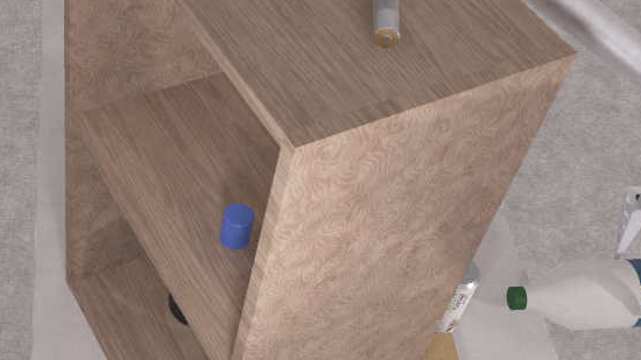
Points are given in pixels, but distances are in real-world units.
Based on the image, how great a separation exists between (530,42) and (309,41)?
168mm

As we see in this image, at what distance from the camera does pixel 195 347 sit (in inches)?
46.74

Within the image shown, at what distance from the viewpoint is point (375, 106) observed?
0.633 metres

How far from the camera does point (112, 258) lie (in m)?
1.223

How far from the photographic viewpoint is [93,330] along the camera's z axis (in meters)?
1.181

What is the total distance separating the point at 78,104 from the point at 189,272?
0.227 meters

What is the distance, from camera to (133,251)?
1.238m

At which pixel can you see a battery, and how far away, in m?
[386, 9], 0.674 m

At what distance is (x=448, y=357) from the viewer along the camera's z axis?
1205 millimetres

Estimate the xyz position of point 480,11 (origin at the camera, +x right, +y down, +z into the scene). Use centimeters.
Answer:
(12.0, -12.6, 72.5)

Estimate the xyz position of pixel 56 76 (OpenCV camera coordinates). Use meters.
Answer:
(-0.404, -0.159, 1.464)

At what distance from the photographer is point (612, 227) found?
270.4 cm

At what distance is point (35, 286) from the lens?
1216 millimetres

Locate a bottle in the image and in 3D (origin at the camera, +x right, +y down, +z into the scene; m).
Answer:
(611, 294), at (0.365, 0.143, 1.232)

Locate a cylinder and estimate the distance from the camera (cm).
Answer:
(237, 226), 88.9 cm
